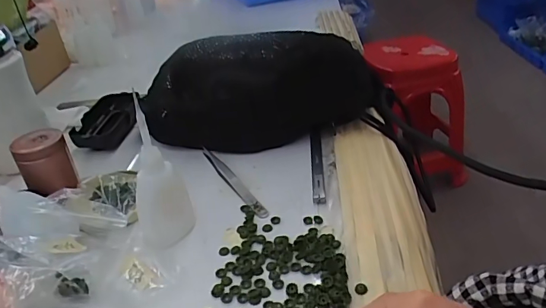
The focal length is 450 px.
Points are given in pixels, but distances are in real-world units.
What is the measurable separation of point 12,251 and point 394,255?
259 mm

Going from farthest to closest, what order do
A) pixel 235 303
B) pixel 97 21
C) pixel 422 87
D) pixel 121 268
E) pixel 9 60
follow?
pixel 422 87, pixel 97 21, pixel 9 60, pixel 121 268, pixel 235 303

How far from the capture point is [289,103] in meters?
0.467

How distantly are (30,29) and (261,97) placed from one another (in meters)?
0.435

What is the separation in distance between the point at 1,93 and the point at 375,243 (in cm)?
38.9

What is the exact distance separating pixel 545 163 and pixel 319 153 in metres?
1.904

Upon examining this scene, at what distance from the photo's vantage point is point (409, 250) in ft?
1.082

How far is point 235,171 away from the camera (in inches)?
17.23

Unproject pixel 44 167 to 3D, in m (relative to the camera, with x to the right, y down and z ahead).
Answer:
(-0.206, 0.012, 0.402)

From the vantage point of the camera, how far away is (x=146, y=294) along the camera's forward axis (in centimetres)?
31.3

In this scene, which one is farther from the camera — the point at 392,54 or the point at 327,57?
the point at 392,54

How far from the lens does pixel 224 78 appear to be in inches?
17.89

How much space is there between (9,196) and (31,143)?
5.3cm

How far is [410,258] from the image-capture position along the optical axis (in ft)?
1.057

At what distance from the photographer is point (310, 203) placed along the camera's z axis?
0.389 m

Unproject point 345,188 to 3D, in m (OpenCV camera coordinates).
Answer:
(0.064, 0.031, 0.396)

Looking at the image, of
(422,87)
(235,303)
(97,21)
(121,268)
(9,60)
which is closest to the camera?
(235,303)

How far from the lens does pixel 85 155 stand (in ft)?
1.648

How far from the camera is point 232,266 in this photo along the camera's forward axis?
0.333 m

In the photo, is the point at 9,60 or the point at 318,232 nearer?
the point at 318,232

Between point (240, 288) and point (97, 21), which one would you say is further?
point (97, 21)

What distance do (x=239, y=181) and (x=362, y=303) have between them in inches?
6.78

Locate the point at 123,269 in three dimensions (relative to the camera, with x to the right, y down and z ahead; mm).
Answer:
(-113, 86, 336)
